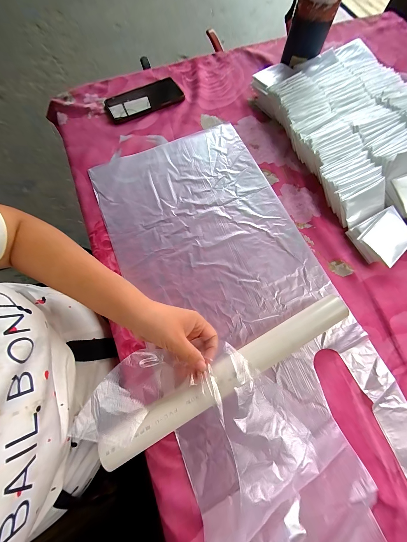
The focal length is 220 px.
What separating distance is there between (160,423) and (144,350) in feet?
0.278

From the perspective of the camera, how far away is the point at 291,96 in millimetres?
412

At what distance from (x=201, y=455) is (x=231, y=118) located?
583 millimetres

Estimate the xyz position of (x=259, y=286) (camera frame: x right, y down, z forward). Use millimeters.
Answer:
(90, 25, 346)

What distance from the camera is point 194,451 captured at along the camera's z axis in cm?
27.5

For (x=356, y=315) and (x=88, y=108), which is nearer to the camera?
(x=356, y=315)

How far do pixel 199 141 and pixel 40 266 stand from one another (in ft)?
1.169

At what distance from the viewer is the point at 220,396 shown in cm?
25.7

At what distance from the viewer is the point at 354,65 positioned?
1.425 feet

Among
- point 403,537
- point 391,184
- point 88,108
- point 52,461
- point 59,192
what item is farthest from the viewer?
point 59,192

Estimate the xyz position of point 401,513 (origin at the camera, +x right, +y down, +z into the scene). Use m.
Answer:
(0.234, 0.287, 0.254)

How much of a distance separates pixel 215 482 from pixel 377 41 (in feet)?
3.101

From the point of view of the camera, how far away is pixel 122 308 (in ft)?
0.837

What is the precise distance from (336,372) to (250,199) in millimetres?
308

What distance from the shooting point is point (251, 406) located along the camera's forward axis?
256 millimetres

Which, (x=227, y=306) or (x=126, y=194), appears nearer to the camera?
(x=227, y=306)

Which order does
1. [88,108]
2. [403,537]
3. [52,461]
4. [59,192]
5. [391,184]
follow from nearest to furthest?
[52,461] → [403,537] → [391,184] → [88,108] → [59,192]

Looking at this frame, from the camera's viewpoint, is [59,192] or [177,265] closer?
[177,265]

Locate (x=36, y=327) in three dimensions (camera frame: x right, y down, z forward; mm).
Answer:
(-174, 59, 225)

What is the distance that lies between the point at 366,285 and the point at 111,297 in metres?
0.378

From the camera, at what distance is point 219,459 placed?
27.4cm

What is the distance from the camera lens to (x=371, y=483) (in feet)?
0.736

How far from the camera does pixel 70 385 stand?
26.9 centimetres
